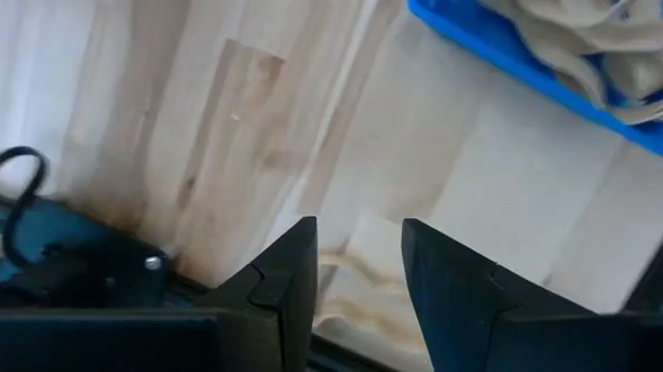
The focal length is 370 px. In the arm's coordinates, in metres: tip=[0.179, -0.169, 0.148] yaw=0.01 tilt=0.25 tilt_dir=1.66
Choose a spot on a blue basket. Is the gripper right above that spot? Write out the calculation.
Blue basket: at (441, 2)
Spot straight below the gripper: (343, 178)
Gap right in the image ≈ 0.058 m
Gap up in the image ≈ 0.110 m
Image right, in the arm's axes = (cos(yaw), sin(yaw)) = (cos(0.01), sin(0.01)) = (1.000, 0.010)
Image up, in the arm's axes = (-sin(yaw), cos(yaw)) = (-0.010, 1.000)
Move = gap right × image right + gap up × image up = 0.058 × (1.000, 0.010) + 0.110 × (-0.010, 1.000) = (0.057, 0.111) m
Target = tip + move = (0.179, -0.169) + (0.057, 0.111) = (0.236, -0.058) m
Distance to move = √(0.057² + 0.111²) = 0.125 m
Lined up (within 0.02 m)? 0.125 ≥ 0.02, so no
